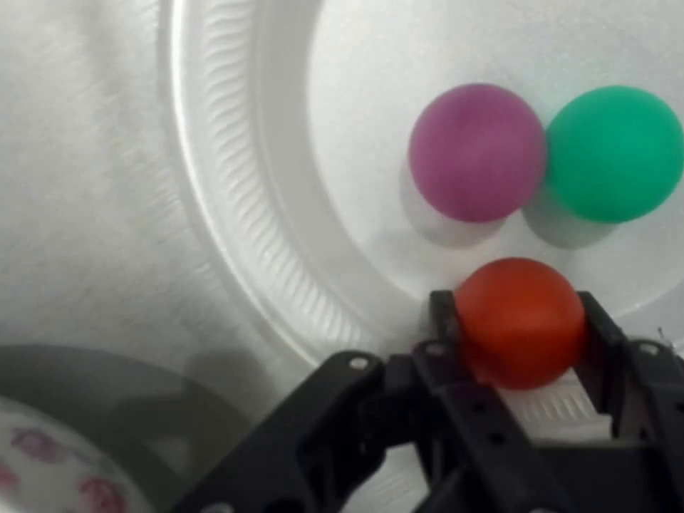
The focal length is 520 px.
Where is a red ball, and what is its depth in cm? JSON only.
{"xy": [520, 335], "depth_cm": 13.9}
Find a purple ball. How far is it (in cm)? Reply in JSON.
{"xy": [478, 153], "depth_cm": 13.0}
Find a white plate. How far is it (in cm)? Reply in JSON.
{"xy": [266, 241], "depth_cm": 15.9}
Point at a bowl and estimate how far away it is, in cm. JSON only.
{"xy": [31, 456], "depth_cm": 12.6}
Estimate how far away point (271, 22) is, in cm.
14.9
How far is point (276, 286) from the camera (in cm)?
16.0
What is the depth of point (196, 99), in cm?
14.8
